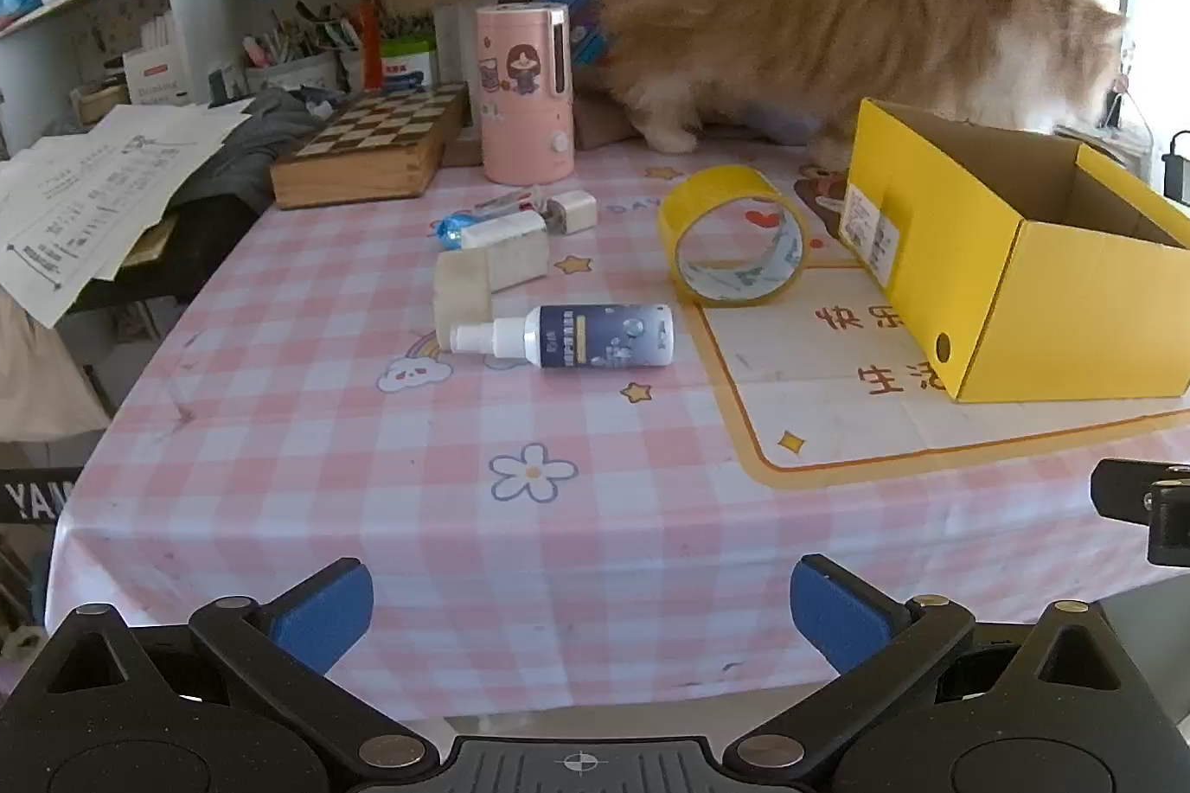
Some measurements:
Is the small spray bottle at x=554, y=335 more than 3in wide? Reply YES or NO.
NO
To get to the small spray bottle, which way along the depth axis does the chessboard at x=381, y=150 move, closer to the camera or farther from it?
closer
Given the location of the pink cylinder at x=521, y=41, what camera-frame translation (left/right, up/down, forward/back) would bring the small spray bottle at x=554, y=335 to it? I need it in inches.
1.4in to the left / 10.3in up / 4.9in forward
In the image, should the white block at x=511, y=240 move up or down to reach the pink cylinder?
up
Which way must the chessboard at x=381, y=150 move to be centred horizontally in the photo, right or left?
right
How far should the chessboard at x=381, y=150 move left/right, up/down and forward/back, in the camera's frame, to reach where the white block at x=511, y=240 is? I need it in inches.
5.2in to the right / 4.6in down / 4.1in back
